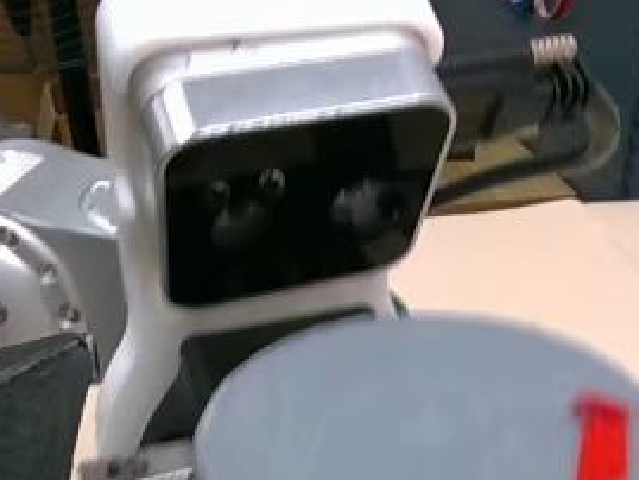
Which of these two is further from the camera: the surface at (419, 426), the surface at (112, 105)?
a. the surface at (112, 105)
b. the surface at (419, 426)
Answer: a. the surface at (112, 105)
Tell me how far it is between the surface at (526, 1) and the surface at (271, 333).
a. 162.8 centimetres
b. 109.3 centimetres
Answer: b. 109.3 centimetres
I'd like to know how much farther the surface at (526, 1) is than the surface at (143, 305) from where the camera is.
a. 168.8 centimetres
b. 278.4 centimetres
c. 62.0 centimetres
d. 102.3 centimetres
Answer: d. 102.3 centimetres
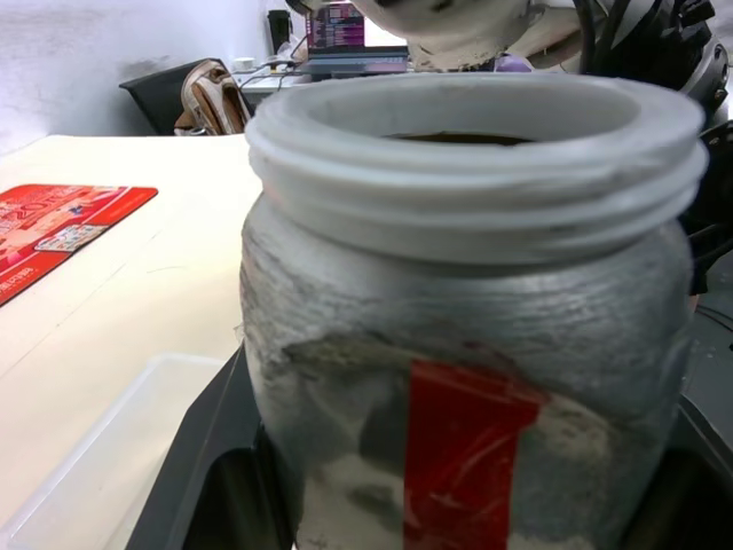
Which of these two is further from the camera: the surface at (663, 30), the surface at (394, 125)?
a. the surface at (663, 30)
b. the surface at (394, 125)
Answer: a. the surface at (663, 30)
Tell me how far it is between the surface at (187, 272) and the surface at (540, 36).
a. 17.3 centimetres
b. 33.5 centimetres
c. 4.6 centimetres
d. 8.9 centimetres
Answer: b. 33.5 centimetres
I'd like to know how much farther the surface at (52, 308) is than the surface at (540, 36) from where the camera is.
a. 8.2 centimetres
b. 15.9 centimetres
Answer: b. 15.9 centimetres
